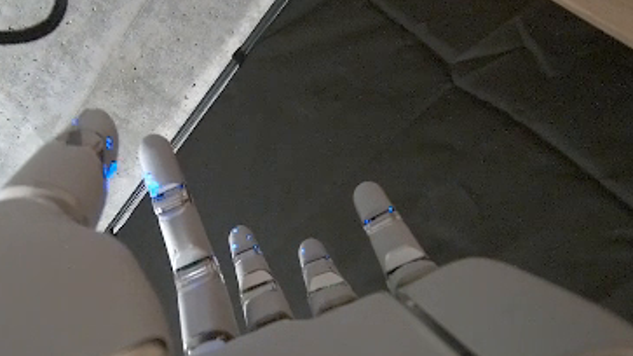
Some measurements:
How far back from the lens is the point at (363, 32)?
The point at (363, 32) sits 27.9 in from the camera.

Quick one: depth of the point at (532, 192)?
The depth of the point at (532, 192) is 20.2 in.

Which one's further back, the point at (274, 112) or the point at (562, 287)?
Between the point at (274, 112) and the point at (562, 287), the one lying at greater depth is the point at (274, 112).

